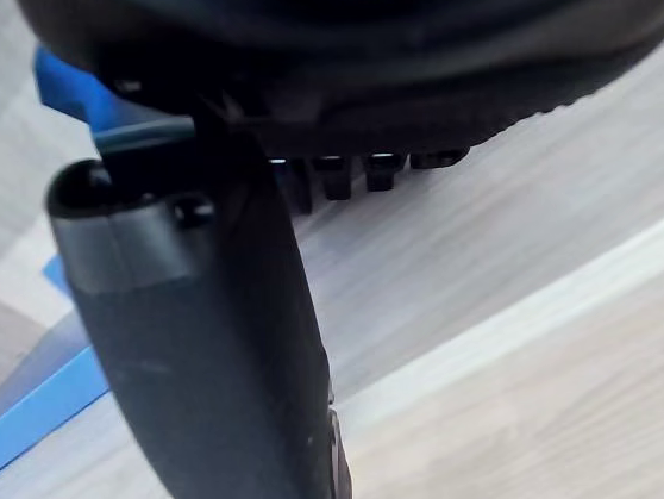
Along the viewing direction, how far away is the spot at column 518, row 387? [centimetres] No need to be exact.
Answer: 11 cm.
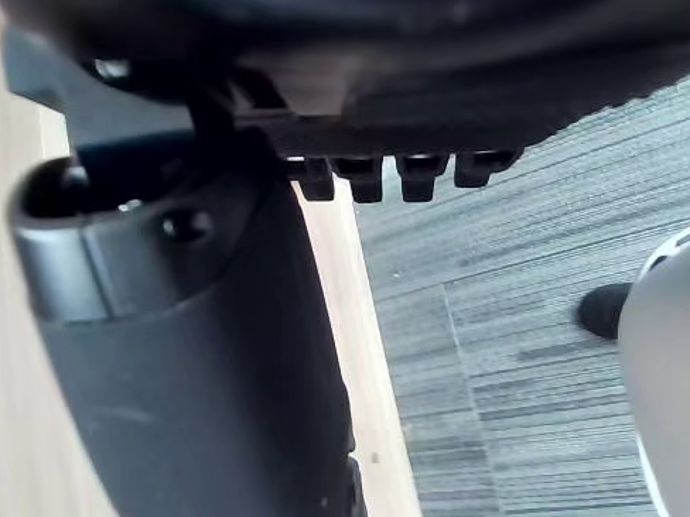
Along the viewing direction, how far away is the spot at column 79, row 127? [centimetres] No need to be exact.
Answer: 5 cm.
